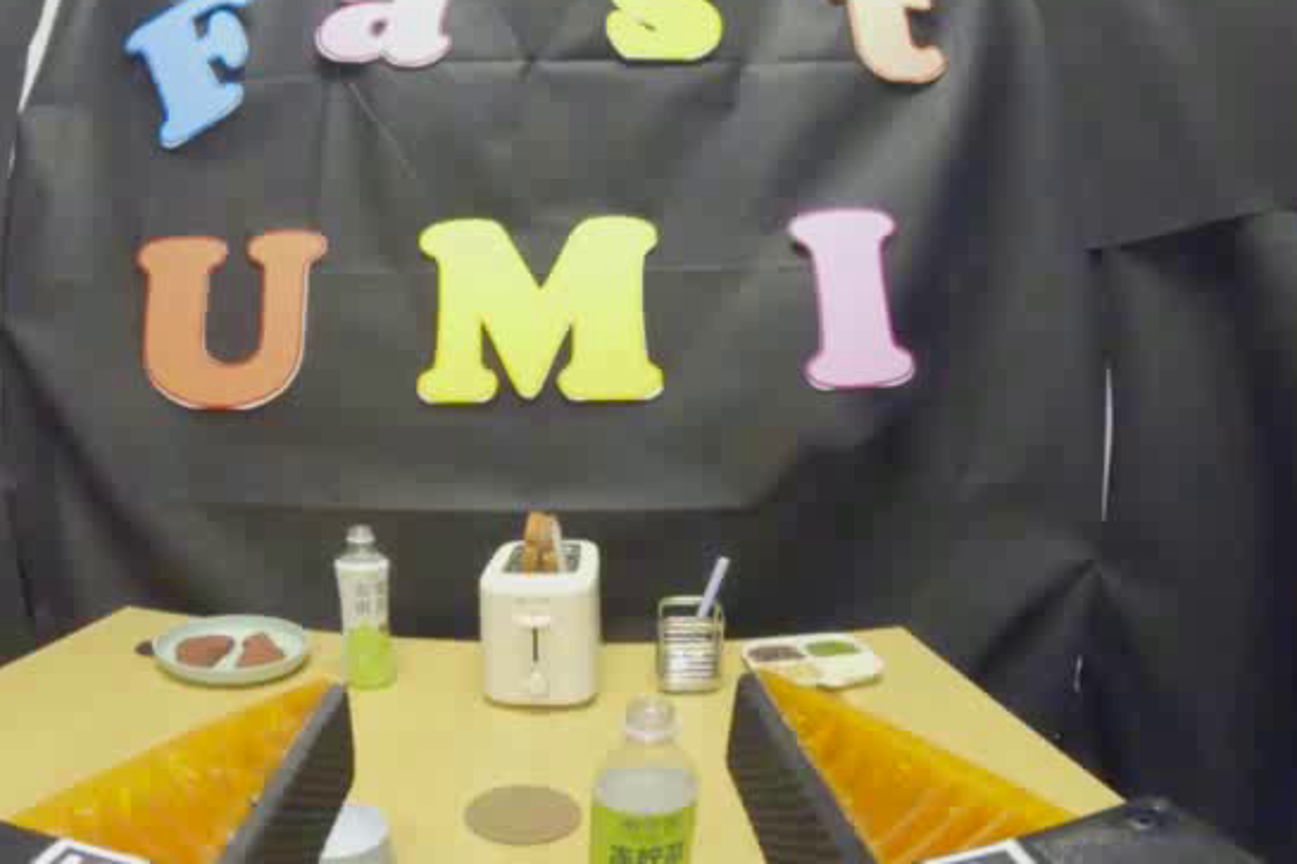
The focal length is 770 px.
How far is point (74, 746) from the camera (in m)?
0.556
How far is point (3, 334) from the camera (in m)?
1.107
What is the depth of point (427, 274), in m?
1.121
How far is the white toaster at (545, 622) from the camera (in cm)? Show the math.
Actual size ≈ 12.4 cm
Opposite edges: (479, 622), (598, 622)
Size in pixels = 598 - 479 = 119 px
Depth = focal length · actual size / size in pixels = 770 · 12.4 / 119 = 80.2 cm
